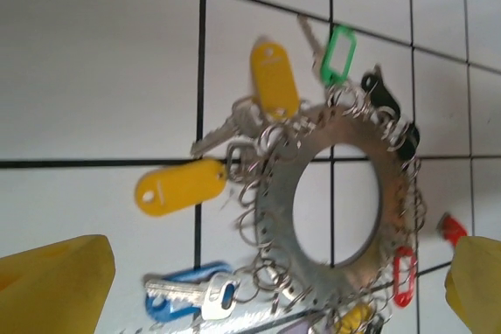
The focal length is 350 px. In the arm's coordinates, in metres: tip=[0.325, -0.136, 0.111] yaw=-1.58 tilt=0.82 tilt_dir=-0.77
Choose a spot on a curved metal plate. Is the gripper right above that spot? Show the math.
Curved metal plate: at (338, 281)
Spot straight below the gripper: (163, 210)
Gap right in the image ≈ 0.124 m
Gap up in the image ≈ -0.060 m
Image right, in the arm's axes = (cos(yaw), sin(yaw)) = (cos(-1.58), sin(-1.58)) = (-0.009, -1.000)
Image up, in the arm's axes = (-sin(yaw), cos(yaw)) = (1.000, -0.009)
Move = gap right × image right + gap up × image up = 0.124 × (-0.009, -1.000) + (-0.060) × (1.000, -0.009) = (-0.061, -0.123) m
New position = tip + move = (0.325, -0.136) + (-0.061, -0.123) = (0.264, -0.259) m
Distance to move = √((-0.061)² + (-0.123)²) = 0.137 m
Lined up (within 0.02 m)? 0.137 ≥ 0.02, so no
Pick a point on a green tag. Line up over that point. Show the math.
Green tag: at (335, 67)
Spot straight below the gripper: (163, 210)
Gap right in the image ≈ 0.121 m
Gap up in the image ≈ 0.092 m
Image right, in the arm's axes = (cos(yaw), sin(yaw)) = (cos(-1.58), sin(-1.58)) = (-0.009, -1.000)
Image up, in the arm's axes = (-sin(yaw), cos(yaw)) = (1.000, -0.009)
Move = gap right × image right + gap up × image up = 0.121 × (-0.009, -1.000) + 0.092 × (1.000, -0.009) = (0.091, -0.122) m
New position = tip + move = (0.325, -0.136) + (0.091, -0.122) = (0.416, -0.258) m
Distance to move = √(0.091² + (-0.122)²) = 0.152 m
Lined up already (within 0.02 m)? 0.152 ≥ 0.02, so no
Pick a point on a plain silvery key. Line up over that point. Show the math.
Plain silvery key: at (241, 123)
Spot straight below the gripper: (163, 210)
Gap right in the image ≈ 0.046 m
Gap up in the image ≈ 0.047 m
Image right, in the arm's axes = (cos(yaw), sin(yaw)) = (cos(-1.58), sin(-1.58)) = (-0.009, -1.000)
Image up, in the arm's axes = (-sin(yaw), cos(yaw)) = (1.000, -0.009)
Move = gap right × image right + gap up × image up = 0.046 × (-0.009, -1.000) + 0.047 × (1.000, -0.009) = (0.047, -0.046) m
New position = tip + move = (0.325, -0.136) + (0.047, -0.046) = (0.372, -0.182) m
Distance to move = √(0.047² + (-0.046)²) = 0.066 m
Lined up already (within 0.02 m)? 0.066 ≥ 0.02, so no
